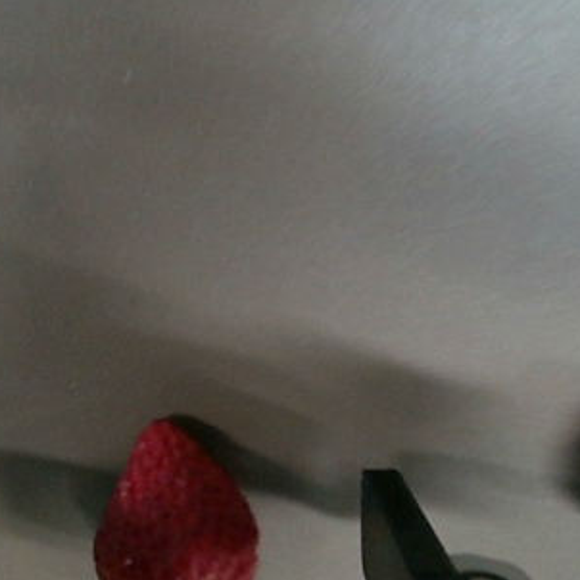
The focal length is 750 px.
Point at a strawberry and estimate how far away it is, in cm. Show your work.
Position in the image: (177, 532)
Endpoints: (107, 506), (255, 565)
Size in pixels = sqrt((255 - 107)**2 + (565 - 506)**2) = 159 px
Physical size ~ 3.0 cm
Depth = focal length * physical size / size in pixels = 750 * 3.0 / 159 = 14.2 cm
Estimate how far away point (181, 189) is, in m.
0.14
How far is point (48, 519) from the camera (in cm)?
16.2
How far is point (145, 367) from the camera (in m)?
0.15
